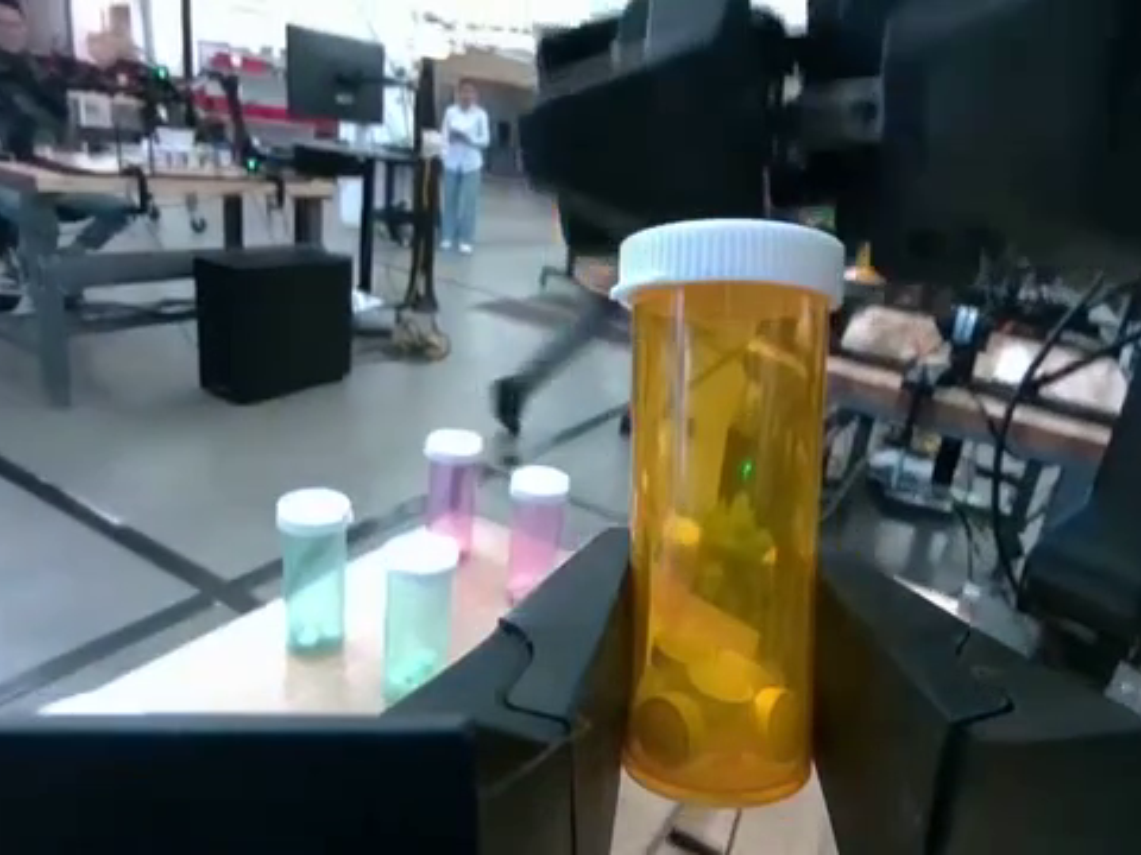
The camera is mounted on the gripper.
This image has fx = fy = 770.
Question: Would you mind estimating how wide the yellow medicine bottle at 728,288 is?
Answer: About 2.1 centimeters.

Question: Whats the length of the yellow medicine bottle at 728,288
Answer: Around 6.4 centimeters long.

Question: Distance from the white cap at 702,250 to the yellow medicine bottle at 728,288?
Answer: I get 0.5 centimeters.

